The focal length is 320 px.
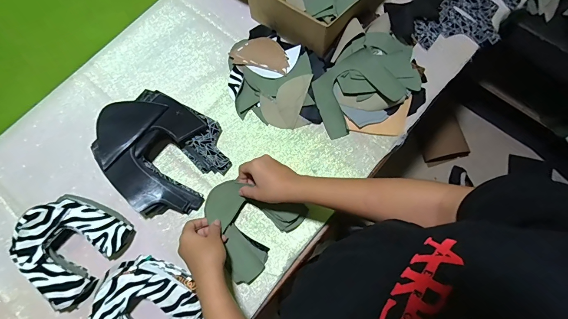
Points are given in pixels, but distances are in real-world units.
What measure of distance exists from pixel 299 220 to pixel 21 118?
58.4cm

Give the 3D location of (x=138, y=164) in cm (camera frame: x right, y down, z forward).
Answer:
(-24.9, 0.9, 54.1)

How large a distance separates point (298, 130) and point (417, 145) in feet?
2.994

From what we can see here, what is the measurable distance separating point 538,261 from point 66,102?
2.505 feet

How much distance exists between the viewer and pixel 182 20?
69.3 cm

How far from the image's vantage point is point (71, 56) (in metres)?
0.632

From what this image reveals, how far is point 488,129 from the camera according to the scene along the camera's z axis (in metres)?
1.415

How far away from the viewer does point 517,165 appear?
4.439 feet

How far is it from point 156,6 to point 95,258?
0.538m

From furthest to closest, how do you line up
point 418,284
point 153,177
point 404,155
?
point 404,155 → point 153,177 → point 418,284

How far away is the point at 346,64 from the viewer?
0.598 metres

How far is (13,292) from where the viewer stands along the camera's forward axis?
0.537 meters

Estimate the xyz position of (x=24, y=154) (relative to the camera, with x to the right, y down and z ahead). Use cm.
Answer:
(-49.9, -1.0, 60.8)

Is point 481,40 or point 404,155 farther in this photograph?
point 404,155

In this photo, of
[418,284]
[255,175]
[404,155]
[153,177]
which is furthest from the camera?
[404,155]

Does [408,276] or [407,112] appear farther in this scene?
[407,112]

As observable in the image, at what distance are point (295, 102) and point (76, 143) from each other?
438mm

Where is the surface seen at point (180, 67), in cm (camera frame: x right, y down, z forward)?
(-21.7, -19.2, 66.2)

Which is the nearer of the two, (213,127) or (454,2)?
(213,127)

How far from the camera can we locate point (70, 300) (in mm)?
513

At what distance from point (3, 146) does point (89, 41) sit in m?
0.262

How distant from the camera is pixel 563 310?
158 millimetres

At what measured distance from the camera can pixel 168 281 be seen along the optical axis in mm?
512
